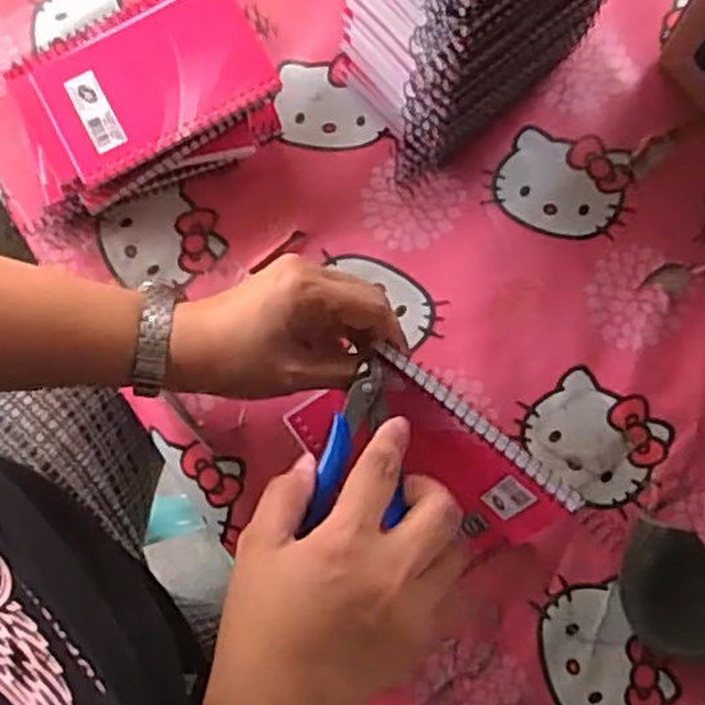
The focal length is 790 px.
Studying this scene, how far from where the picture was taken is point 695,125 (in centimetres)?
53.5

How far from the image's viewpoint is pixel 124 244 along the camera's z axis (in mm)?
506

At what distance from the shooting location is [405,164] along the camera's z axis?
0.524 metres

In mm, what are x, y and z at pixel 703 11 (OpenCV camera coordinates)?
(208, -202, 498)

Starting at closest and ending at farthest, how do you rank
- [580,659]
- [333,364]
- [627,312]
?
1. [333,364]
2. [580,659]
3. [627,312]

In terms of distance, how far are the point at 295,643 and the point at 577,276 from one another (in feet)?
0.992

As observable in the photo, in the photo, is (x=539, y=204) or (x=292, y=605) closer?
(x=292, y=605)

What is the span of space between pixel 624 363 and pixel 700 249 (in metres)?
0.090

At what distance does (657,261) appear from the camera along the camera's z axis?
51.2cm

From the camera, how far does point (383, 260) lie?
0.508 m

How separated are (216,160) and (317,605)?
293 mm

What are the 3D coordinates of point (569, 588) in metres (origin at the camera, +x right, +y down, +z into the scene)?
(0.126, 0.138, 0.456)

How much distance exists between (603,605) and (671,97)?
33.0cm

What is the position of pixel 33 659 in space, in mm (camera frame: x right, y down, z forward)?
(-105, 101, 247)

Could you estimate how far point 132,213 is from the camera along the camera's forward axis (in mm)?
514

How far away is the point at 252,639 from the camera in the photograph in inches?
12.67

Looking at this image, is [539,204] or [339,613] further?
[539,204]

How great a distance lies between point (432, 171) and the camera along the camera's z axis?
523 mm

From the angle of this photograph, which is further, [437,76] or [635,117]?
[635,117]

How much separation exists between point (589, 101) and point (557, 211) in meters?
0.081

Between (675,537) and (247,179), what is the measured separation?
0.342m

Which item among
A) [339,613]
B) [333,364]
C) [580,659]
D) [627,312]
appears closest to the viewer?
[339,613]

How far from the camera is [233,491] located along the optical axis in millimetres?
466
